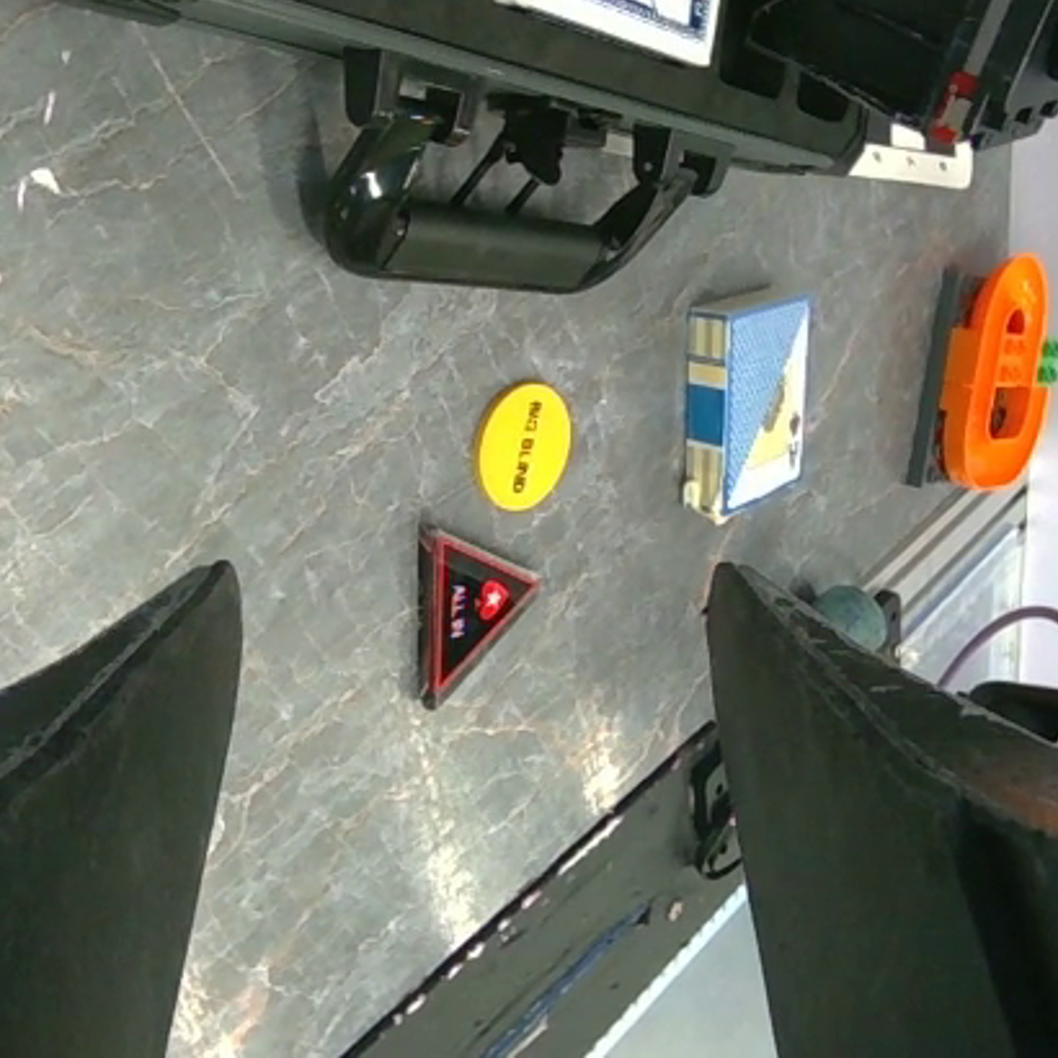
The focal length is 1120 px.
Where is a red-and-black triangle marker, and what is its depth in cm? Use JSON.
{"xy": [473, 599], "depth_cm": 40.5}
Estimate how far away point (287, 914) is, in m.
0.381
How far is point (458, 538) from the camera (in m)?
0.403
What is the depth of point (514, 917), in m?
0.473
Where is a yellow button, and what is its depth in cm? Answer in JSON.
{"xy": [527, 437], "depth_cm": 41.4}
